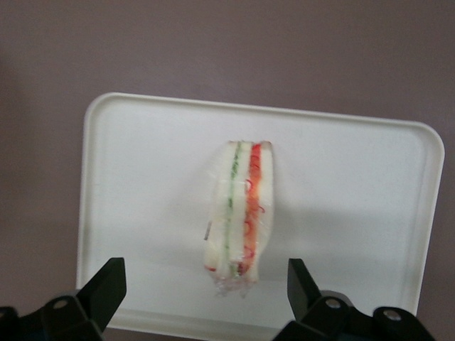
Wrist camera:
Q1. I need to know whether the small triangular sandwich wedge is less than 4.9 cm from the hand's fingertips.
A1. no

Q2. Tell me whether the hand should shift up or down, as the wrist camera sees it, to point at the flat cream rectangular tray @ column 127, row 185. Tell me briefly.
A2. In the picture, up.

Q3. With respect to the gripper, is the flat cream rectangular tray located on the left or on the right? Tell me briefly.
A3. Should be left.

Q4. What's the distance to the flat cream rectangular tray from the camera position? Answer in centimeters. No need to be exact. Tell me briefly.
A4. Roughly 31 cm.

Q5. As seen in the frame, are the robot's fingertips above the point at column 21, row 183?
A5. No.

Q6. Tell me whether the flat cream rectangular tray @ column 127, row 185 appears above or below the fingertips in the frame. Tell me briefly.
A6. In the frame, the flat cream rectangular tray @ column 127, row 185 is above the fingertips.

